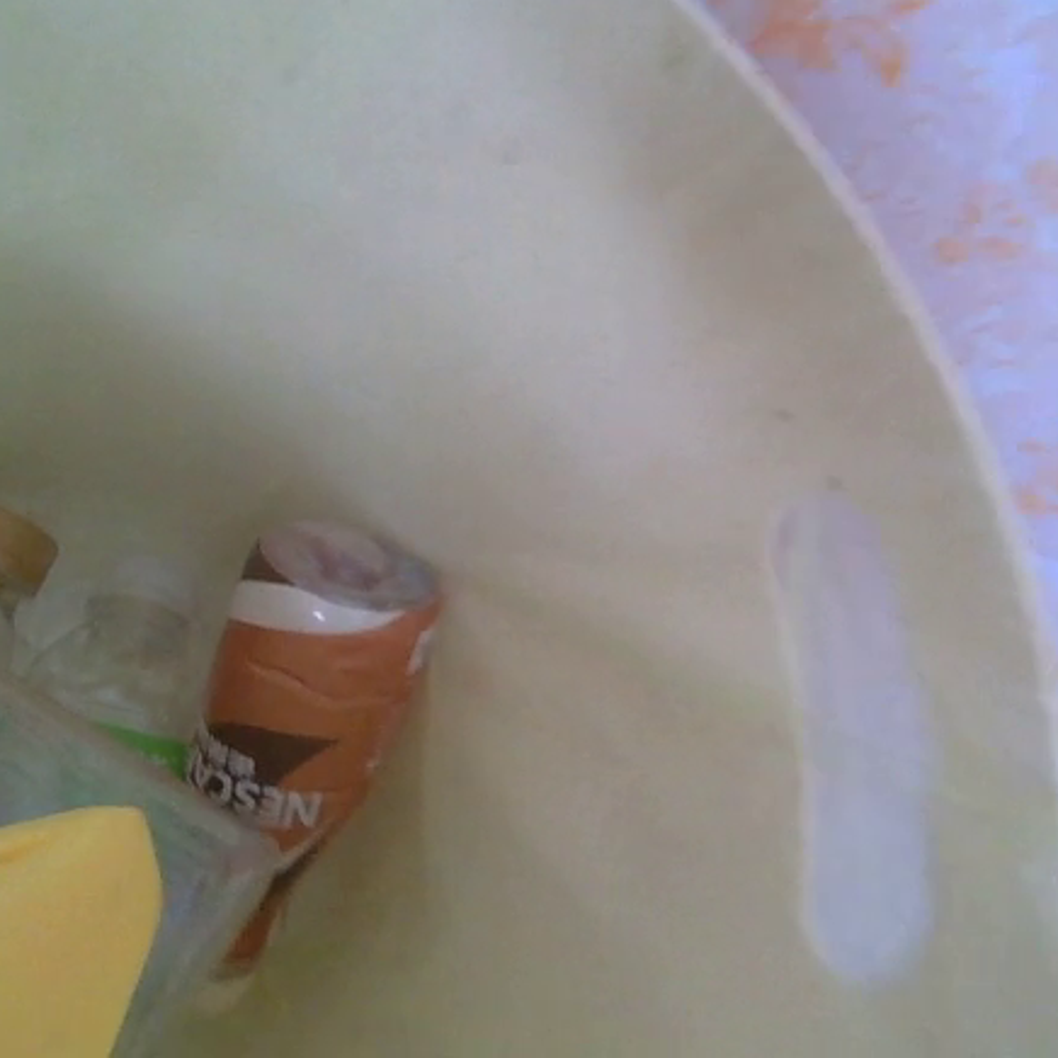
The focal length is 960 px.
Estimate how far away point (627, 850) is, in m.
0.214
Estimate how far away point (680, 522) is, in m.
0.205
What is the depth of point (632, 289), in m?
0.196
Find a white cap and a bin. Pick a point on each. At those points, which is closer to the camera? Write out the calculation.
White cap: pixel (149, 578), depth ≈ 32.4 cm
Bin: pixel (374, 209), depth ≈ 19.9 cm
Comparison: 19.9 < 32.4
Answer: bin
